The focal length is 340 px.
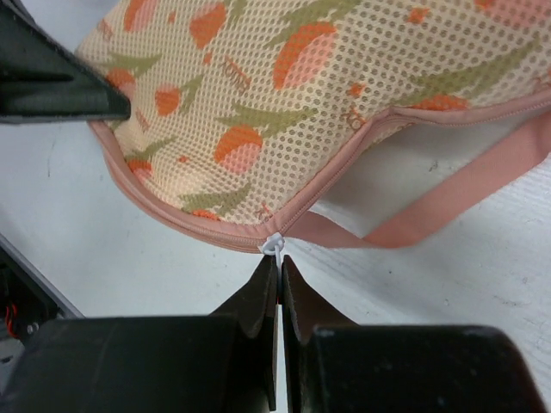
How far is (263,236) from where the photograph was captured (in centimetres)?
13.6

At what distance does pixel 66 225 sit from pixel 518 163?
41.6 centimetres

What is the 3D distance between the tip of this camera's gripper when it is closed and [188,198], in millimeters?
50

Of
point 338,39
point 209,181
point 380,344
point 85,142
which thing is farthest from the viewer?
point 85,142

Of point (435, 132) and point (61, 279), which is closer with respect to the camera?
point (435, 132)

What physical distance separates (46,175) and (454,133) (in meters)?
0.424

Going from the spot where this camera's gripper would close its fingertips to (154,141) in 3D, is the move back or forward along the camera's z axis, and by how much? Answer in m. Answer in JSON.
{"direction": "forward", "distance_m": 0.032}

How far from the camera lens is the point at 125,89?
0.203 m

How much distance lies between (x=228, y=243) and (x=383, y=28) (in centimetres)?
10.6

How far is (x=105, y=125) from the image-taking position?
0.686 ft

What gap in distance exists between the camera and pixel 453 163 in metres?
0.191

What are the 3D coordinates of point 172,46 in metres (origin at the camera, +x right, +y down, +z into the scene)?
(-0.058, -0.087, 0.176)

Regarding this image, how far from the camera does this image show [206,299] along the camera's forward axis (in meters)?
0.279

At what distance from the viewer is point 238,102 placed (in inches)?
5.84

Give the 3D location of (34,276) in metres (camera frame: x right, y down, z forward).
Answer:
(-0.298, 0.078, 0.402)

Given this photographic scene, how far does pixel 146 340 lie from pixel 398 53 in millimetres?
129

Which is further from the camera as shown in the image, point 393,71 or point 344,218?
point 344,218

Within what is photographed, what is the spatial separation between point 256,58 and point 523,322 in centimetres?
18.8

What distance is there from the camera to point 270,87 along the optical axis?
5.48 inches

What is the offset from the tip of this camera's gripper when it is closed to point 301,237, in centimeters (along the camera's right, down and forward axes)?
(1.5, 0.0, 8.5)

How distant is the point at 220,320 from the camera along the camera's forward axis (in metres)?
0.036

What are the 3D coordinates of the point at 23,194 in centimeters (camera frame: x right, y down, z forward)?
(-32.2, -2.2, 41.6)

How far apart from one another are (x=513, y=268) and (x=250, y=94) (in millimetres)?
162

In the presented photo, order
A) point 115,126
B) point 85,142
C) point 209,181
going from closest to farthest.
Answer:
point 209,181 < point 115,126 < point 85,142

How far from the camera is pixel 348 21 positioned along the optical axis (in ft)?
0.410

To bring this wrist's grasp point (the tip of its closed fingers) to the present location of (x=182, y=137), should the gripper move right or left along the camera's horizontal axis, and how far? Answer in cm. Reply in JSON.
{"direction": "left", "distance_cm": 4.9}

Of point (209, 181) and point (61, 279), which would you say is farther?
point (61, 279)
